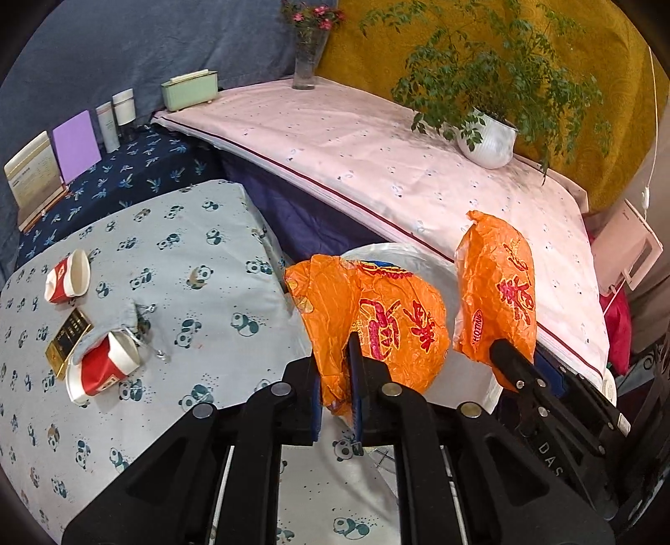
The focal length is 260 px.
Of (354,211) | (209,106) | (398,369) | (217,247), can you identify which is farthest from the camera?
(209,106)

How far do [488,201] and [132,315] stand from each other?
0.585m

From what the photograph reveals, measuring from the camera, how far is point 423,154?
1.669 feet

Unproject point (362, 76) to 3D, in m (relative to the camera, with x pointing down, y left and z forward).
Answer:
(-0.804, -0.108, 0.831)

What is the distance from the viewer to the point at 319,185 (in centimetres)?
38.3

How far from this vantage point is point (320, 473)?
16.8 cm

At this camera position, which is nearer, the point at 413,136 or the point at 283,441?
the point at 283,441

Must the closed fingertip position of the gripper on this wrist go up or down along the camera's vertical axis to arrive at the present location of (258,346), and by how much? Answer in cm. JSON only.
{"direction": "down", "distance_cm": 3.8}

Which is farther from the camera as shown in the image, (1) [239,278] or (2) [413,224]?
(2) [413,224]

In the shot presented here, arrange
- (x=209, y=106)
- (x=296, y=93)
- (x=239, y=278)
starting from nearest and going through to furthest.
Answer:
(x=239, y=278) → (x=209, y=106) → (x=296, y=93)

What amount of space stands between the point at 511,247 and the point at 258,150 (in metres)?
0.436

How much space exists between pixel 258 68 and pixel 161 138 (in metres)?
0.535

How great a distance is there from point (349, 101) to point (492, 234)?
80.9cm

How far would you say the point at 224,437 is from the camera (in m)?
0.061

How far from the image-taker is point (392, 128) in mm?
597

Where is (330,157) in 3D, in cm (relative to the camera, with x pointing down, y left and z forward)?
(-19.1, 1.0, 40.2)

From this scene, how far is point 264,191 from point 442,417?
0.744m

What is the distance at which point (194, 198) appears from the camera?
0.378m

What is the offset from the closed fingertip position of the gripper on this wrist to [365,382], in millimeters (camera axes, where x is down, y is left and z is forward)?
(2, -10, -50)

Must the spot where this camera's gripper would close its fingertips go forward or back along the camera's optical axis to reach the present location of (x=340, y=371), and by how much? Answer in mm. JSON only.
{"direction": "back", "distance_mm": 31}

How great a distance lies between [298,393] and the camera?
77mm

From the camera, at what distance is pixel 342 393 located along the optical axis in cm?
9.6

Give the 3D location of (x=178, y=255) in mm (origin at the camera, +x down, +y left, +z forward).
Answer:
(-22, 209, 295)

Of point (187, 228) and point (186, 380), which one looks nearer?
point (186, 380)

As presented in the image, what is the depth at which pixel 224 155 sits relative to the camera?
0.688m

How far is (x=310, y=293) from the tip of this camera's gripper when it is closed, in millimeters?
38

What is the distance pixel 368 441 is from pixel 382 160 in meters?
0.477
